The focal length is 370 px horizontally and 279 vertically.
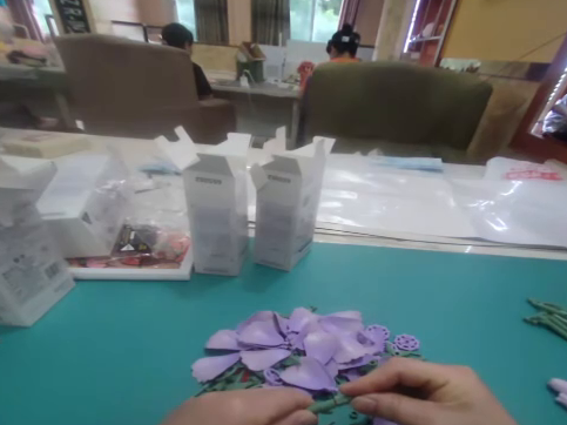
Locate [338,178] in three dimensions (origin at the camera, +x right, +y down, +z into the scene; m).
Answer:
(0.145, -0.111, 0.990)

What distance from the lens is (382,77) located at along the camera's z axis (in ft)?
5.03

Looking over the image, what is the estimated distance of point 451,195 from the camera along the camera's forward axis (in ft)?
2.88

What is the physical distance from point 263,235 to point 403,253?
0.805ft

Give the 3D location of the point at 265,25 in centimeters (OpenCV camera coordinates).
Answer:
(-21.5, -352.6, 619.3)

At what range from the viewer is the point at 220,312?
16.19 inches

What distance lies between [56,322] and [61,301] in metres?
0.05

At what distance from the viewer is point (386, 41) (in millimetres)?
5785

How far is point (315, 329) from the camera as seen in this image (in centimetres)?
36.8

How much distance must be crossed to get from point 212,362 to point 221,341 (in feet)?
0.10

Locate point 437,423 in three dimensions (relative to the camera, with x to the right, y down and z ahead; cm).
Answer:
(9.0, 16.3, 18.3)

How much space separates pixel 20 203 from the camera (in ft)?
1.26

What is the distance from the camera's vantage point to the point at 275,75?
436.9cm

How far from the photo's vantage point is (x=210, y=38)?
6303 mm

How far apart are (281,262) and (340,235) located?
0.17 metres

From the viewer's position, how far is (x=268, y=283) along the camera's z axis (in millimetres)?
482
